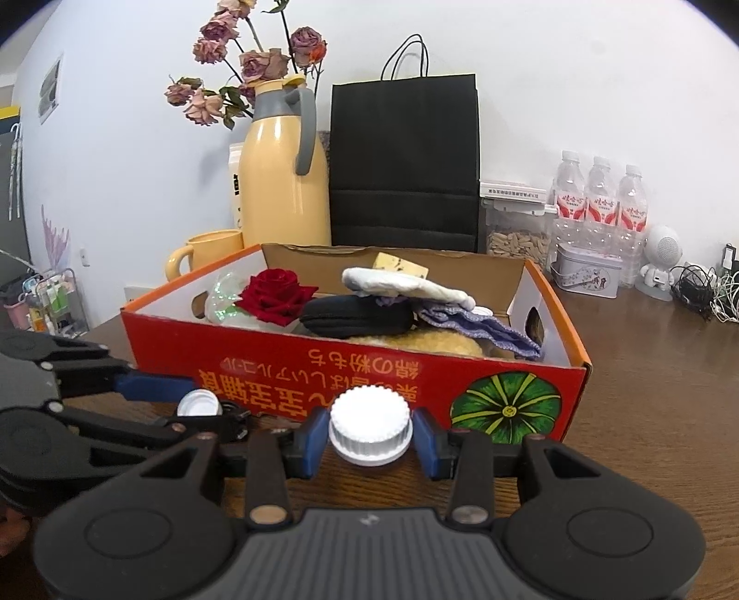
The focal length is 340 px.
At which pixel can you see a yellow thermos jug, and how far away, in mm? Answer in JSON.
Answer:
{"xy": [284, 180], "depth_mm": 435}

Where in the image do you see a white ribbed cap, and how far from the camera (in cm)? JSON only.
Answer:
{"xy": [371, 429], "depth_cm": 13.6}

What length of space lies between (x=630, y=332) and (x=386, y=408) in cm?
37.3

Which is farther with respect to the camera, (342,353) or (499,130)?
(499,130)

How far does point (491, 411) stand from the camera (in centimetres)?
16.9

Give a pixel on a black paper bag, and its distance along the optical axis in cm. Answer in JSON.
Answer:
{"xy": [404, 162], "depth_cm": 50.3}

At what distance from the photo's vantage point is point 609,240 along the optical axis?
1.554ft

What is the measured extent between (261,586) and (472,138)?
1.788 feet

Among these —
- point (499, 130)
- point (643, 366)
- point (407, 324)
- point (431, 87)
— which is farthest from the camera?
point (499, 130)

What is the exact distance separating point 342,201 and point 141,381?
478mm

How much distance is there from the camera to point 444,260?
35.9 centimetres

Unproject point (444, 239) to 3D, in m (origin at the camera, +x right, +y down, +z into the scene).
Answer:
(0.118, -0.149, 0.526)

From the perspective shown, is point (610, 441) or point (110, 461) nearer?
point (110, 461)

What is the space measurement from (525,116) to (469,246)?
28.7 centimetres

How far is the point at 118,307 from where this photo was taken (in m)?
1.17

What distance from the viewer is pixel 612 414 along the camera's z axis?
0.697 feet

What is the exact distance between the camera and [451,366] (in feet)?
0.54

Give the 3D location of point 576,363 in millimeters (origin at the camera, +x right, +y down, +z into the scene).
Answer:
(107, 16, 156)

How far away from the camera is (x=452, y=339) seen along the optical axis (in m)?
0.20

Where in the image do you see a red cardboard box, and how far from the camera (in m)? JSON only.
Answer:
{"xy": [287, 365], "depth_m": 0.192}

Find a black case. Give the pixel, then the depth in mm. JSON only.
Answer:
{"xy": [356, 316], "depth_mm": 206}

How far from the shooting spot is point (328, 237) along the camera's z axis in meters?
0.52
